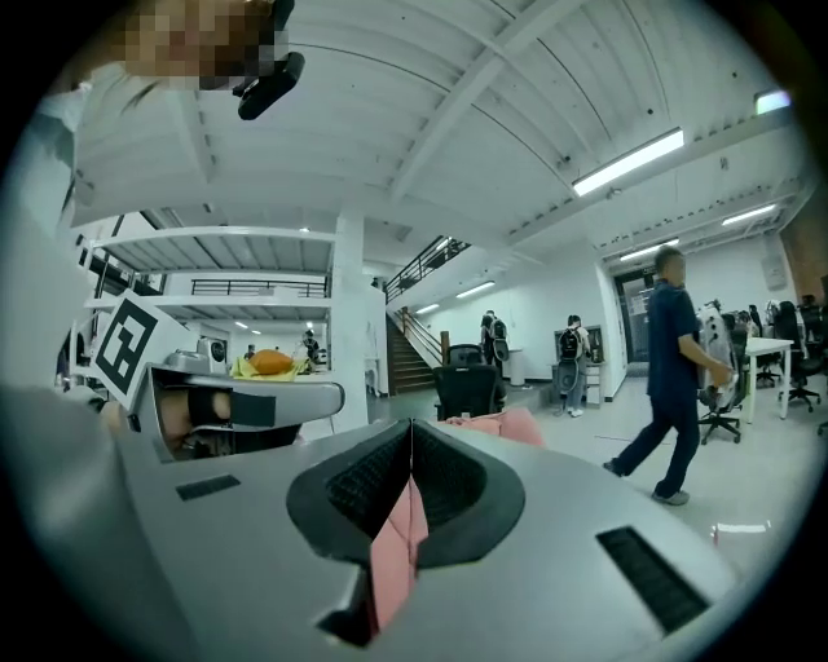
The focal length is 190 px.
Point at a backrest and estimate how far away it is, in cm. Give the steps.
Position in the image: (463, 387)
Endpoints: (437, 391), (494, 391)
Size in pixels = 494 − 437 = 57 px
True size ≈ 46.3 cm
Distance = focal length × true size / size in pixels = 190 × 46.3 / 57 = 154.3 cm
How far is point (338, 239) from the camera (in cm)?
113.2
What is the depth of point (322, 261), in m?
1.403
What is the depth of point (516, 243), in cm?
283.4
